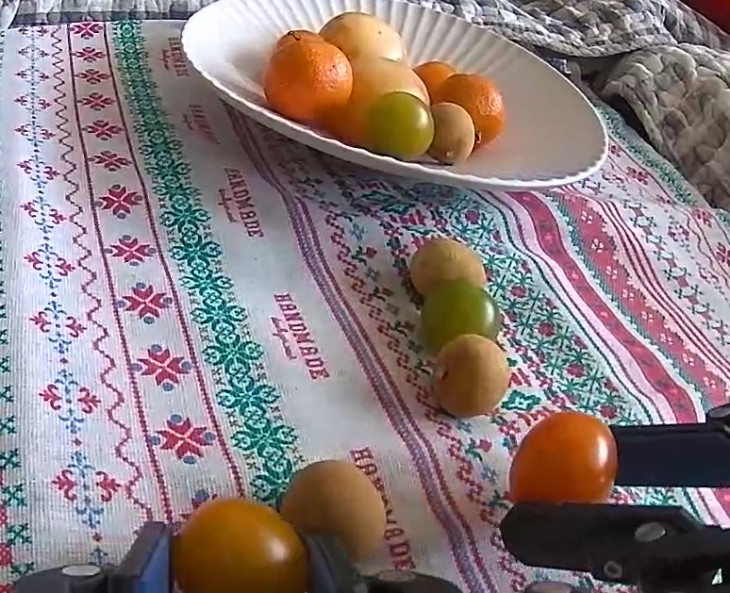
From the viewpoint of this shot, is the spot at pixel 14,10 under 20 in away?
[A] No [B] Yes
B
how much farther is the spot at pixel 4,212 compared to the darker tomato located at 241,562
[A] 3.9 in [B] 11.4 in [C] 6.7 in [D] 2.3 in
A
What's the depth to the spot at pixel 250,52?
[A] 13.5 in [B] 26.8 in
A
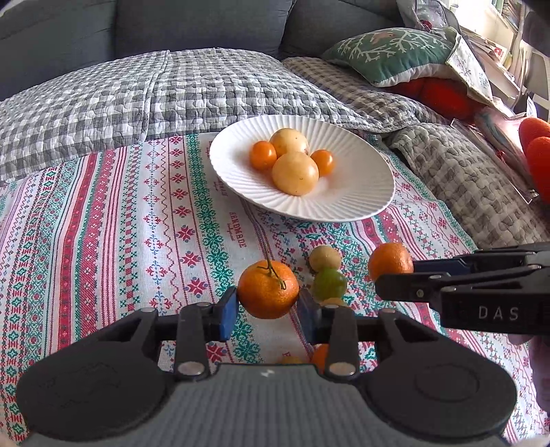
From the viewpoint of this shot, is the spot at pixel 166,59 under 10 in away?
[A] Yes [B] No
B
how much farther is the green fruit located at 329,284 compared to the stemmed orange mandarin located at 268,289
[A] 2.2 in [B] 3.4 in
A
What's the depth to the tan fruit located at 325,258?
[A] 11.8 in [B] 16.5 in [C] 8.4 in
C
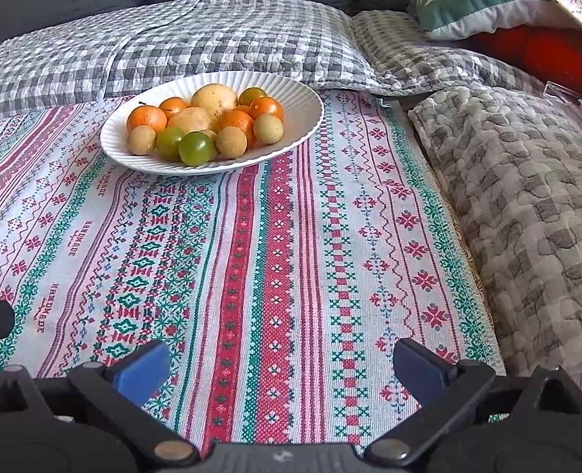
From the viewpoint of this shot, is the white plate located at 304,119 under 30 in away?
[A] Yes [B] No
A
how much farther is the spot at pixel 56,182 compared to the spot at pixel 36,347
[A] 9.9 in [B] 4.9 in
B
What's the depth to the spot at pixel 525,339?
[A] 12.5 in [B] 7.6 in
B
